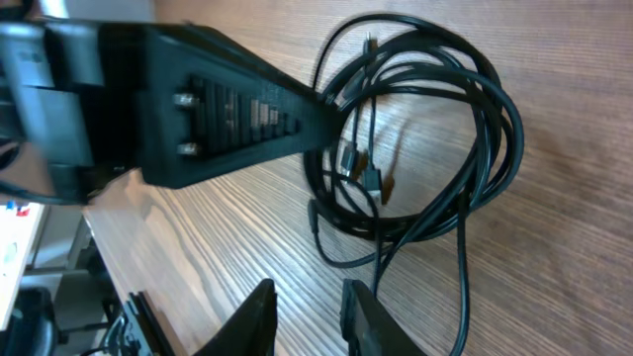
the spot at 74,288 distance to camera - 2125 mm
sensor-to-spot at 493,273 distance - 192 mm
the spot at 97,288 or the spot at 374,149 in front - The spot at 374,149
